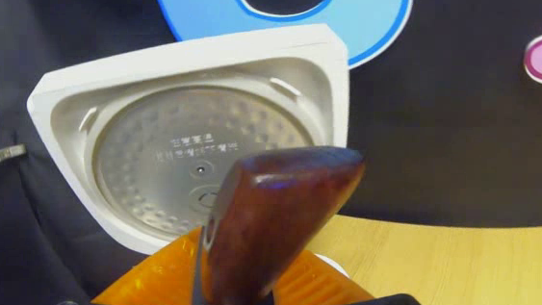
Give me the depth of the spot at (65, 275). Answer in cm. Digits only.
48.5
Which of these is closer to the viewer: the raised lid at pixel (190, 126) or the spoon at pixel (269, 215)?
spoon
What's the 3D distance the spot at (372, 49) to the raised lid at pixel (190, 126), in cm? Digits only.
19.4
